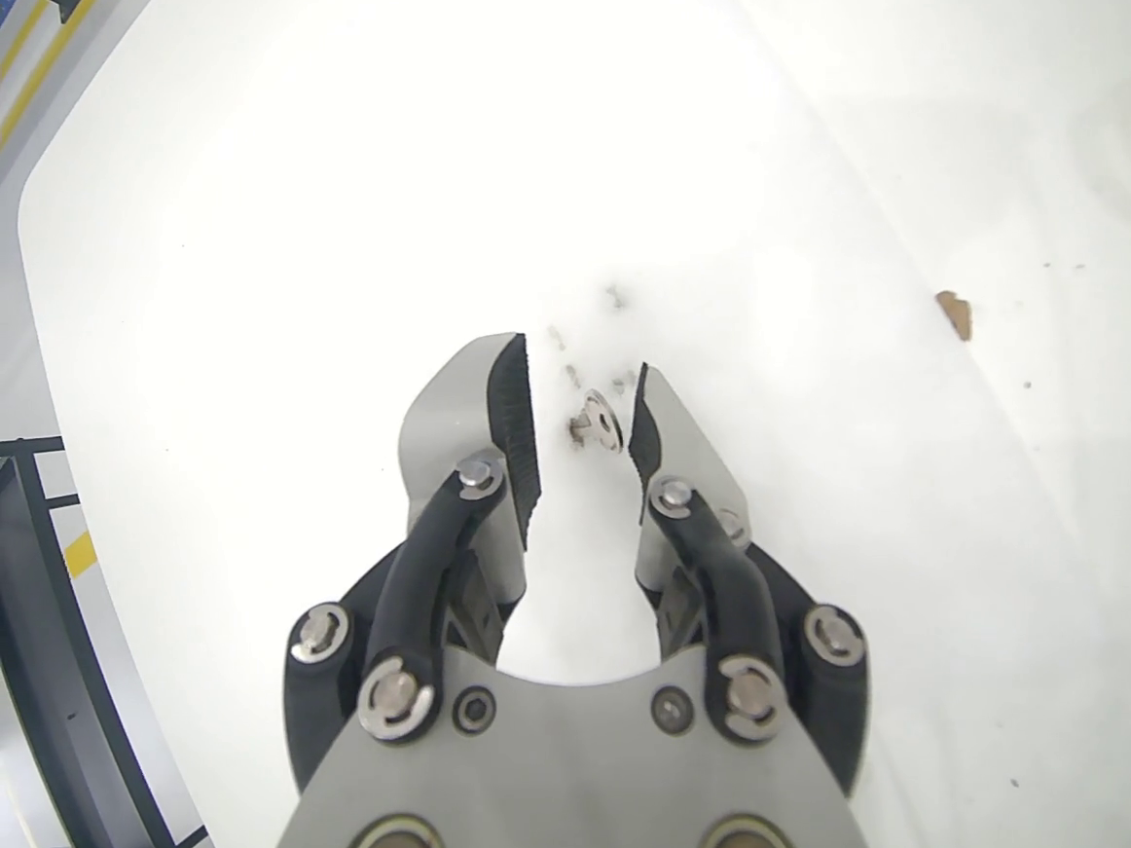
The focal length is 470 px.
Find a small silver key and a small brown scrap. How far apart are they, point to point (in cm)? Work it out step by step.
Small silver key: pixel (596, 424), depth ≈ 15.8 cm
Small brown scrap: pixel (955, 317), depth ≈ 12.6 cm
Difference across the image ≈ 10.5 cm
Depth difference = 15.8 - 12.6 = 3.2 cm
Straight-line distance = √(difference across the image² + depth difference²) = √(10.5² + 3.2²) = 11.0 cm
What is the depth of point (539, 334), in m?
0.17
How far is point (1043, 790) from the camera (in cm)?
11.8
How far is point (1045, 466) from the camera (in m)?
0.12
